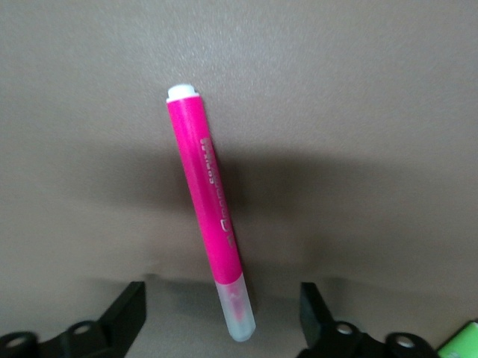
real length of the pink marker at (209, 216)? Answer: Roughly 13.9 cm at its longest.
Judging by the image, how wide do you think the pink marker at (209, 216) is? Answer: Roughly 1.5 cm.
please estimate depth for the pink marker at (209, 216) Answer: Depth: 13.9 cm.
